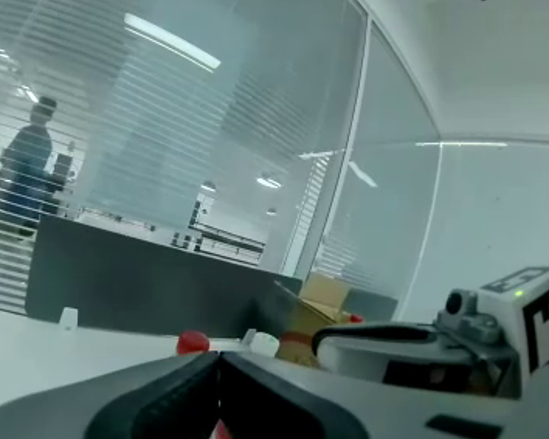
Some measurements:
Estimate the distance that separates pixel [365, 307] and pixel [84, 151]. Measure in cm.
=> As the crow flies, pixel [365, 307] to pixel [84, 151] is 138.6 centimetres.
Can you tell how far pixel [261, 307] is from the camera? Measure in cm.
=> Looking through the camera, pixel [261, 307] is about 73.7 centimetres away.
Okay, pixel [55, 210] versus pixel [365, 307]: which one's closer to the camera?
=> Weighing pixel [55, 210] against pixel [365, 307] for camera distance, the nearer is pixel [55, 210].
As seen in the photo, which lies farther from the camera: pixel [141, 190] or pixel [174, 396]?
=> Of pixel [141, 190] and pixel [174, 396], the more remote from the camera is pixel [141, 190].
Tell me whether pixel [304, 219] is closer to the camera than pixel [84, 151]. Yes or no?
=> no
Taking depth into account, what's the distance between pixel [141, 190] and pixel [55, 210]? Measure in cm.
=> Measured in 3D, the distance from pixel [141, 190] to pixel [55, 210] is 21.7 centimetres.
